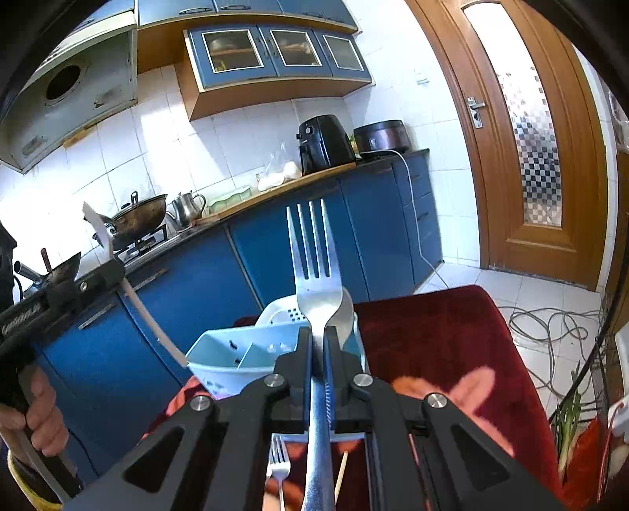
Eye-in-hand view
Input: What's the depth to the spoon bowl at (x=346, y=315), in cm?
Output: 14.1 centimeters
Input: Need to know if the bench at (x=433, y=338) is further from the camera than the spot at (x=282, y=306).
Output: no
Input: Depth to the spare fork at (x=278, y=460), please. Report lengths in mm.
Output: 217 millimeters
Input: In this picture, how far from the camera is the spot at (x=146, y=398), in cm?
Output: 56.6 centimeters
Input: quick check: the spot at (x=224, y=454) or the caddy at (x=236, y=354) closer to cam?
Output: the spot at (x=224, y=454)
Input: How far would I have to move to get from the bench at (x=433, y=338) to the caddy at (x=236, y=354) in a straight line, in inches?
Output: 11.1 inches
